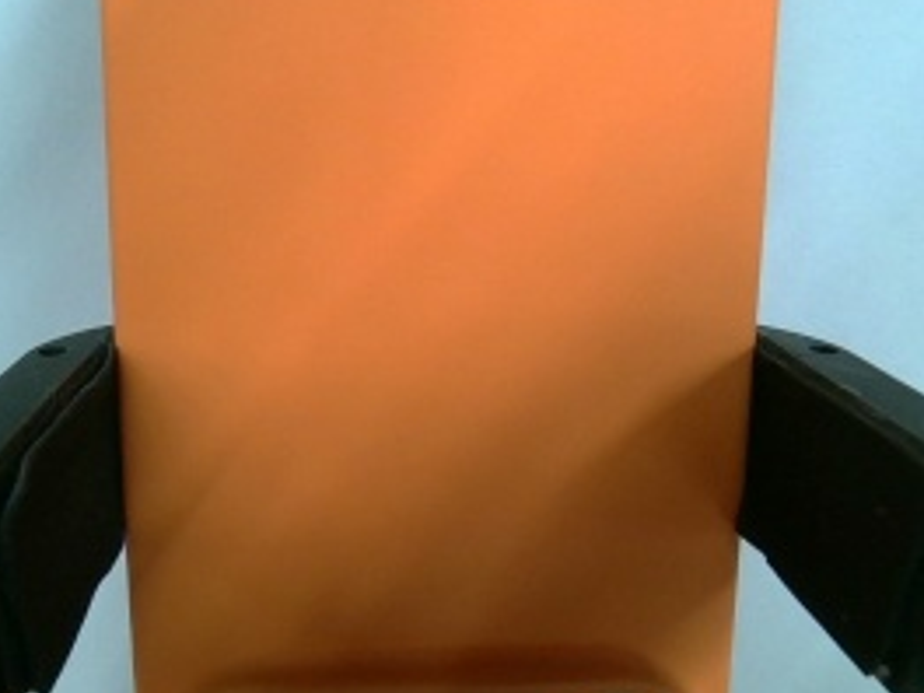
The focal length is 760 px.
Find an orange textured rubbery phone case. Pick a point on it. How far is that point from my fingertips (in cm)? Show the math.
Where the fingertips would meet: pixel (450, 414), depth ≈ 11.2 cm
Orange textured rubbery phone case: pixel (439, 134), depth ≈ 7.7 cm
Ahead = object depth − fingertip depth = 7.7 − 11.2 = -3.5 cm
Right of the fingertips ≈ -0.4 cm
Down from the fingertips ≈ -3.1 cm
Straight-line distance = √(ahead² + right² + down²) = √((-3.5)² + (-0.4)² + (-3.1)²) = 4.7 cm
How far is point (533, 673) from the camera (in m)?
0.085
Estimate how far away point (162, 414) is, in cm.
8.1
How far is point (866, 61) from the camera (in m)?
0.128
